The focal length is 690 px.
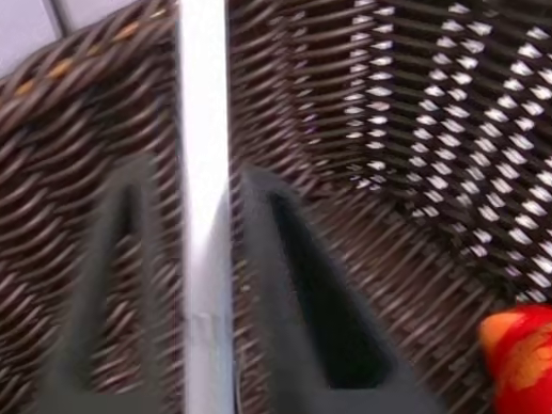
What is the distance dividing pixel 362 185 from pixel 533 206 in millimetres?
61

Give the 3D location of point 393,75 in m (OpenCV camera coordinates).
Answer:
(0.036, -0.042, 0.229)

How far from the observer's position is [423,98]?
22.8cm

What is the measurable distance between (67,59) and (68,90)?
10 millimetres

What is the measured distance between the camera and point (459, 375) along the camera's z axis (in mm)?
221

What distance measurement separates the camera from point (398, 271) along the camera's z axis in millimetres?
241

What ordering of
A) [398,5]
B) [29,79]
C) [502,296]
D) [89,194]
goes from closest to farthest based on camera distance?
[29,79] < [89,194] < [398,5] < [502,296]

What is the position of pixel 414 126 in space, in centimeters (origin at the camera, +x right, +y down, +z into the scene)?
(4.3, -2.6, 23.6)

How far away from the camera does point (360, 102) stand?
0.239 m

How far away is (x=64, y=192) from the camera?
186 mm

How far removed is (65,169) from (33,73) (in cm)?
2.7

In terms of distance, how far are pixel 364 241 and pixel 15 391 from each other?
12.8 centimetres

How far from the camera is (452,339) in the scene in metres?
0.228

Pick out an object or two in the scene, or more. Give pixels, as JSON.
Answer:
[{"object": "thin white pen", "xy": [202, 80]}]

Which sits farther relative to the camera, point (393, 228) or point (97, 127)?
point (393, 228)

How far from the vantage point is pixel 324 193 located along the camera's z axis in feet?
0.846

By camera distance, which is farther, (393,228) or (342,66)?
(393,228)

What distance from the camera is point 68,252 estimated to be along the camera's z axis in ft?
0.652
